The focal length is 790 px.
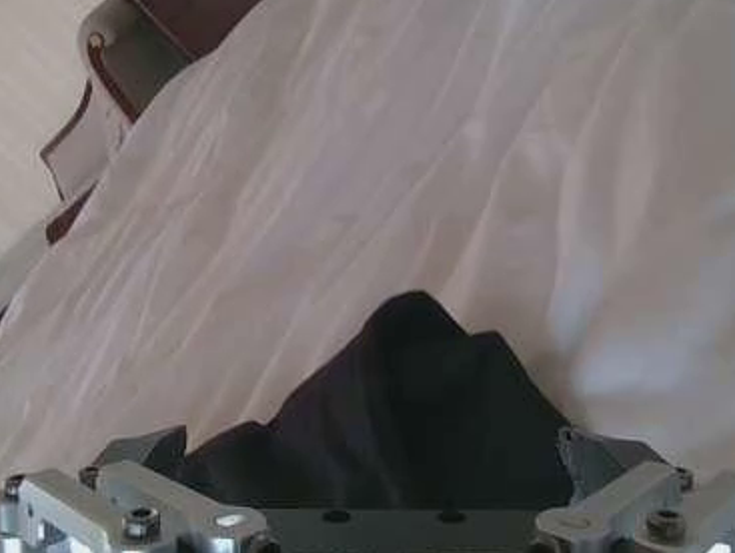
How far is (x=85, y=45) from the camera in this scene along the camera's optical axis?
2.945 m

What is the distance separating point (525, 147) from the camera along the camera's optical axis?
1.359 ft

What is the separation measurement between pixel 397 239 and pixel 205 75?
108.8 cm

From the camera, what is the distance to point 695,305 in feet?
0.865

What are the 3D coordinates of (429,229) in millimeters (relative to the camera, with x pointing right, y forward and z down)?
(34, 436, -26)

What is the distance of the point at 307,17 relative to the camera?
1.114 m

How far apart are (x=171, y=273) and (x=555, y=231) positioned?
1.385 ft

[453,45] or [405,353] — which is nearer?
[405,353]

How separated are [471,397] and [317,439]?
7.0 cm

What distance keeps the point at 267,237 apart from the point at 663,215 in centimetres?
34.4

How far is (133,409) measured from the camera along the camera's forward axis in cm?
52.8

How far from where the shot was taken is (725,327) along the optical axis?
0.822ft

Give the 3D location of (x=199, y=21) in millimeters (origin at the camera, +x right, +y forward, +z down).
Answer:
(-685, 3143, -1039)

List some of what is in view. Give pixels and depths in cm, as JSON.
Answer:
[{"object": "black cloth", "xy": [405, 397], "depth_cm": 30.5}]

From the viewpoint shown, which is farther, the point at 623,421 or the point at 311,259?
the point at 311,259

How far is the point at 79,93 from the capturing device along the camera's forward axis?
3861 mm

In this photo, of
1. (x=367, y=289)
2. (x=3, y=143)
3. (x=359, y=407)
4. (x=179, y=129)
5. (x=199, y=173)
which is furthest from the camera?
(x=3, y=143)

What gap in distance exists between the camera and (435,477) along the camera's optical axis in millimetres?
277
